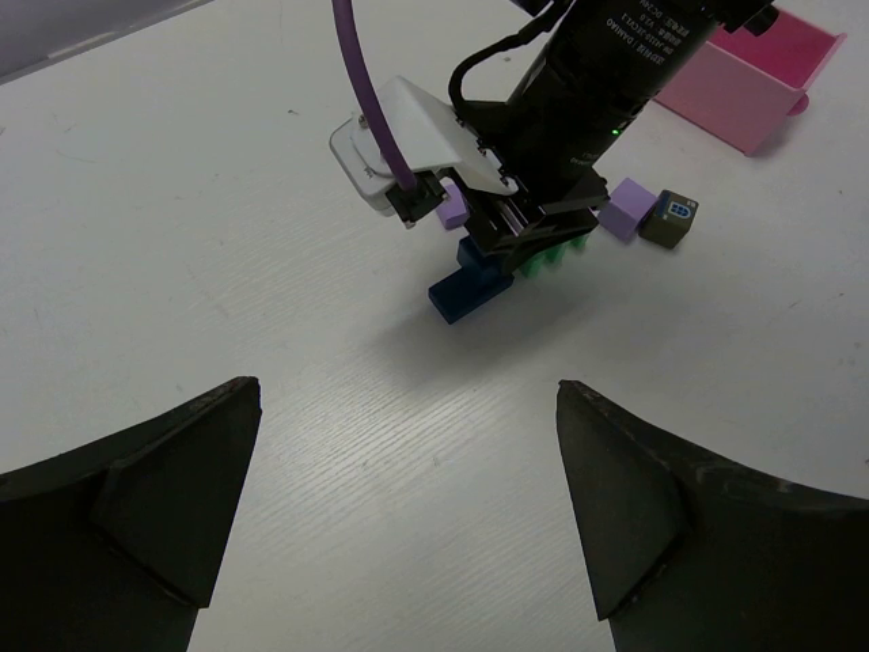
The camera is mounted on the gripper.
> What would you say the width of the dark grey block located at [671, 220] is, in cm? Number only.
3.1
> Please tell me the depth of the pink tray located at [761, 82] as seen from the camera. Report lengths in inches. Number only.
16.0
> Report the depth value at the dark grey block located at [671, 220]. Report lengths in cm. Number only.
40.2
